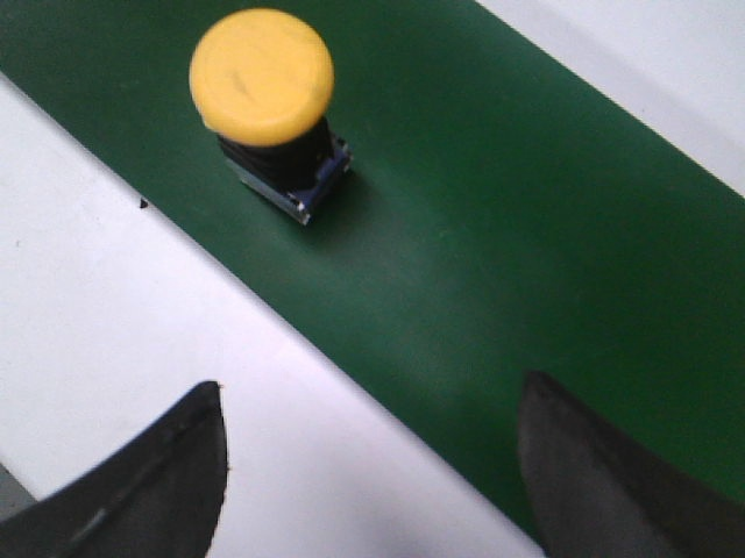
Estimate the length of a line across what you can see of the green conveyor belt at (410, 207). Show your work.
True span ≈ 14.8 cm
Edges: (301, 331), (544, 55)
Apparent span = sqrt((544 - 301)^2 + (331 - 55)^2) = 368 px
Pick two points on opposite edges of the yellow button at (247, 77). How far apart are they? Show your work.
True span ≈ 2.8 cm
Edges: (190, 77), (333, 77)
Apparent span = 333 - 190 = 143 px
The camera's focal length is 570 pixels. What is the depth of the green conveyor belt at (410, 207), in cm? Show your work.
Depth = focal length * true span / apparent span = 570 * 14.8 / 368 = 22.9 cm
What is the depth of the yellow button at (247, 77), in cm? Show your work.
Depth = focal length * true span / apparent span = 570 * 2.8 / 143 = 11.2 cm
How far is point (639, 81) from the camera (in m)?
0.315
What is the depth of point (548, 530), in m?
0.100
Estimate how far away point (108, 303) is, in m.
0.281
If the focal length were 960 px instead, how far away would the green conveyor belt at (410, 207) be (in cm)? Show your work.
Depth = focal length * true span / apparent span = 960 * 14.8 / 368 = 38.6 cm
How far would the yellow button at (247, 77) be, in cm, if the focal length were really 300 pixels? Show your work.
Depth = focal length * true span / apparent span = 300 * 2.8 / 143 = 5.9 cm
